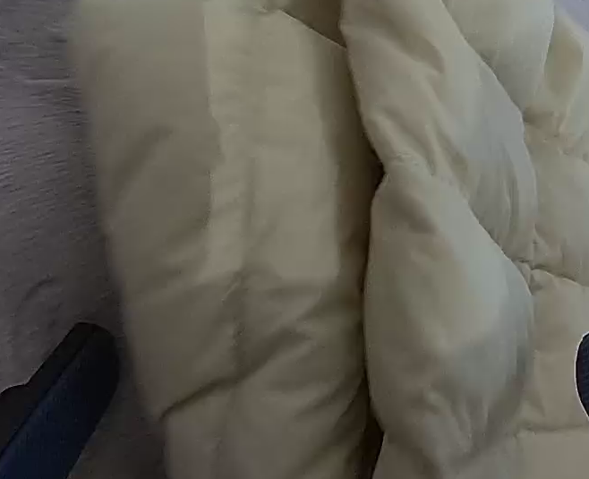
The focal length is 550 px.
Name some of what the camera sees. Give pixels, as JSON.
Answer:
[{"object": "cream quilted puffer jacket", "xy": [429, 203]}]

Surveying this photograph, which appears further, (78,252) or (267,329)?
(78,252)

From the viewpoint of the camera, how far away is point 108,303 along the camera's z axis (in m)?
0.122

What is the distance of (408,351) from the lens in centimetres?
9.5

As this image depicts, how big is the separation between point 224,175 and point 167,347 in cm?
3.3

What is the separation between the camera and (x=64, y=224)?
0.376ft

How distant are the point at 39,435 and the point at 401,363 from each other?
64mm

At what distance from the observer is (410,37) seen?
0.099 metres

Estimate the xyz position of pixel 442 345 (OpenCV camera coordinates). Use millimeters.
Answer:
(26, 19, 94)

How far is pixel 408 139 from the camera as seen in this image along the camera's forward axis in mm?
99

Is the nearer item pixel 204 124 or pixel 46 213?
pixel 204 124

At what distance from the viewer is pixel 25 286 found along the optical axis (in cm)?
10.9

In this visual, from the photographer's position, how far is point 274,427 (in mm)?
98

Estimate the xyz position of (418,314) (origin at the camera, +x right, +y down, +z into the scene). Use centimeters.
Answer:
(2.1, 1.3, 9.5)

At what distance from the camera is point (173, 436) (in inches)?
4.03

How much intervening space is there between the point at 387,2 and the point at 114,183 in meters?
0.062

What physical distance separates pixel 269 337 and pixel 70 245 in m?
0.051
